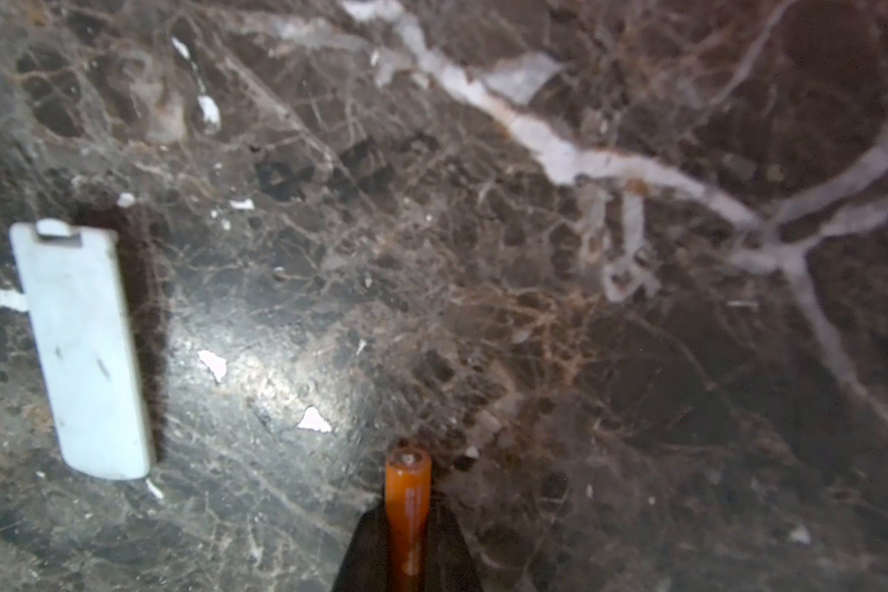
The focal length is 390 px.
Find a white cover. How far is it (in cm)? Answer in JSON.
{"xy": [83, 345], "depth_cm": 9.2}
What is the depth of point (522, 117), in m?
0.078
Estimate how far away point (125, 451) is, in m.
0.100
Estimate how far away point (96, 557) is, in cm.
11.4
